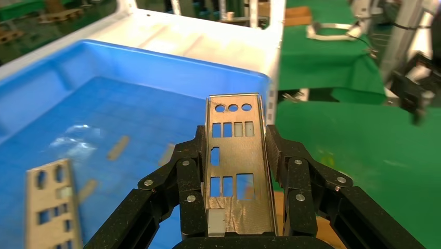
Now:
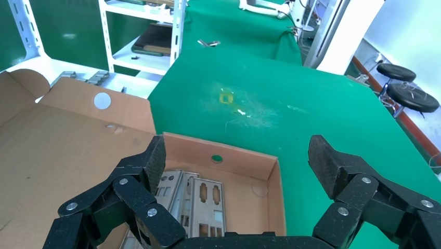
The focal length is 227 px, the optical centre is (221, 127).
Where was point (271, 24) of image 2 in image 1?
[345, 50]
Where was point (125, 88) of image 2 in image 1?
hidden
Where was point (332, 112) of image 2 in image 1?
[434, 163]
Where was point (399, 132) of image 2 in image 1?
out of view
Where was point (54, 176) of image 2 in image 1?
out of view
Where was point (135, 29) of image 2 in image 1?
hidden
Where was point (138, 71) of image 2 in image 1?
hidden
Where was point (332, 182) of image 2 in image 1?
on the gripper
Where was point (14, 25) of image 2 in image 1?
hidden
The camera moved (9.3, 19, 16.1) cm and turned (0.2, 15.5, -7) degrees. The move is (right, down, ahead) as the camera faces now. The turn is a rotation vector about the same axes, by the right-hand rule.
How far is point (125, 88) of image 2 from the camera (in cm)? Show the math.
Match in image 1: hidden, so can't triangulate
Depth ≈ 68.7 cm
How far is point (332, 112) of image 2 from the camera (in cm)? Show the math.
Match in image 1: (434, 163)
Lens distortion: small
With the camera's turn undone = (434, 163) rotated by (-0.2, -15.5, 7) degrees = (336, 175)
Parallax in y = 175 - 112 = 63 px
Pixels from centre = 175 - 127 = 48 px
Depth = (focal length * move down - pixels from centre * move ahead) / parallax = (227 * 19 - 48 * 16.1) / 63 = (4313 - 772.8) / 63 = 3540.2 / 63 = 56.2 cm
